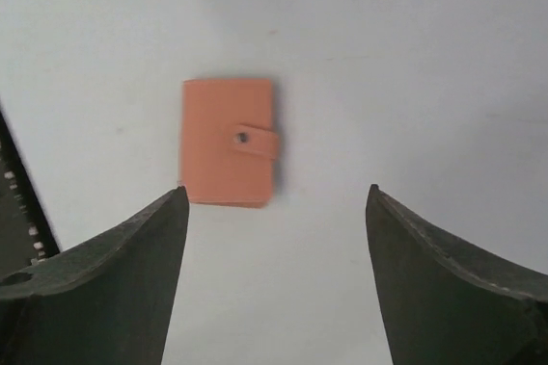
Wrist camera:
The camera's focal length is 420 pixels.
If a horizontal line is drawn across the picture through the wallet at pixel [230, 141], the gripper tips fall below it.
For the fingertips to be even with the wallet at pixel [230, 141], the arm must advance 143 mm.
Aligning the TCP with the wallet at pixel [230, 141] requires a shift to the left.
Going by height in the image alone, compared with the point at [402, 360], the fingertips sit higher.
